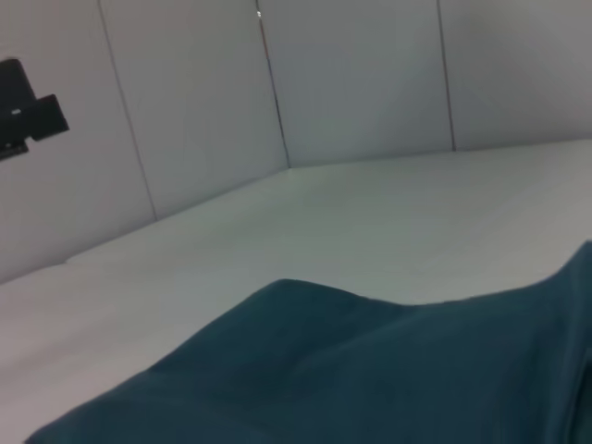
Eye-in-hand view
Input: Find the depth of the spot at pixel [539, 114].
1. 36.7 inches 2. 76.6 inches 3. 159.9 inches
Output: 1.
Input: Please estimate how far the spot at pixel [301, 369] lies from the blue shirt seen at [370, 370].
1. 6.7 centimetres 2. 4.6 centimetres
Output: 2.
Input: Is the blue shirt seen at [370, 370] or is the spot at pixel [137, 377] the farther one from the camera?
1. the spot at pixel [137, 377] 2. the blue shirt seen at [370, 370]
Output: 1.
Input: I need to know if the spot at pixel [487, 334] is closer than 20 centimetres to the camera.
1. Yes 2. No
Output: 2.
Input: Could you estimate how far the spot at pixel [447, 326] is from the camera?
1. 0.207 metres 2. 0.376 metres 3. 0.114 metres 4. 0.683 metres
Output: 2.
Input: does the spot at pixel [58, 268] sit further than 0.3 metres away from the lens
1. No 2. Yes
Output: 2.
